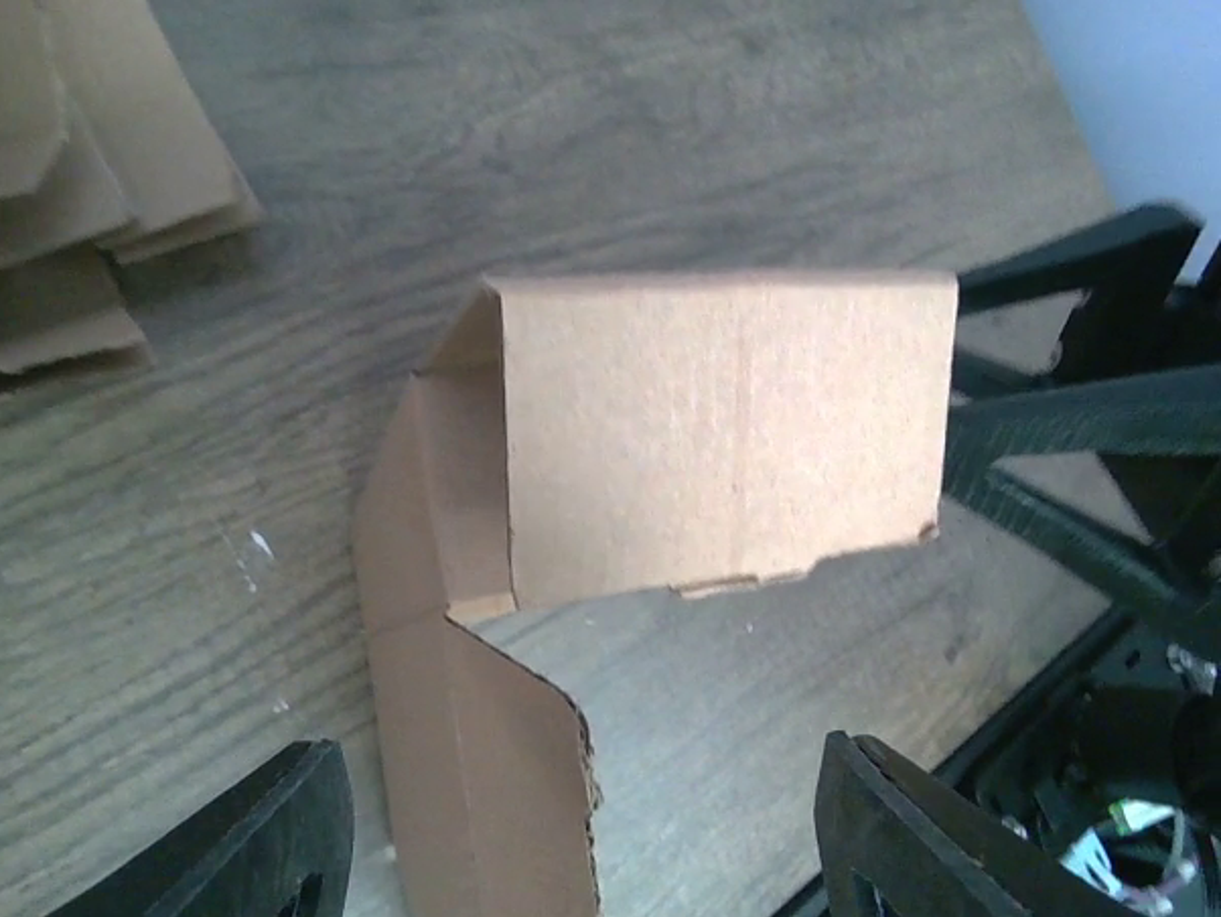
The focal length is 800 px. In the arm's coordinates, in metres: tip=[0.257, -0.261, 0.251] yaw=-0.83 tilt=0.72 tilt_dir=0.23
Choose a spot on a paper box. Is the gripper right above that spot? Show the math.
Paper box: at (605, 435)
Spot straight below the gripper: (347, 685)
Error right in the picture ≈ 0.013 m
Error up in the picture ≈ 0.049 m
Picture right, in the arm's axes = (cos(yaw), sin(yaw)) = (cos(-0.83), sin(-0.83)) = (0.675, -0.738)
Picture up, in the arm's axes = (-sin(yaw), cos(yaw)) = (0.738, 0.675)
Move = error right · picture right + error up · picture up = 0.013 · (0.675, -0.738) + 0.049 · (0.738, 0.675) = (0.045, 0.023) m
Target = tip + move = (0.257, -0.261) + (0.045, 0.023) = (0.302, -0.238) m
Distance to move = √(0.045² + 0.023²) = 0.051 m
Lined up (within 0.02 m)? 0.051 ≥ 0.02, so no
